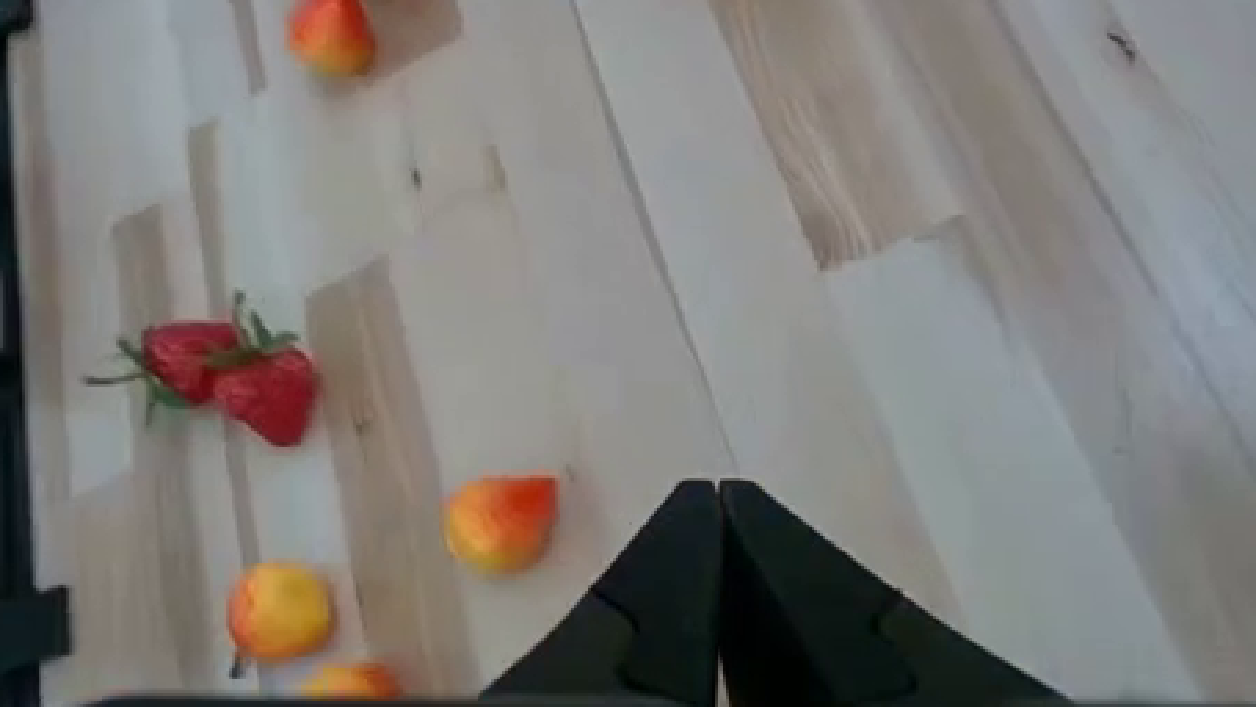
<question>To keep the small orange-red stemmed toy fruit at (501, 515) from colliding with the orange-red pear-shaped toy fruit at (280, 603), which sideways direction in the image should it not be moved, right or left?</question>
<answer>left</answer>
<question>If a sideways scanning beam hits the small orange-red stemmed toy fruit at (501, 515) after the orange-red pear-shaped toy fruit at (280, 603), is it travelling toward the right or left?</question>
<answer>right</answer>
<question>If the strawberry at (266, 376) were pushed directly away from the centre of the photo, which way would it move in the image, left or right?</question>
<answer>left</answer>
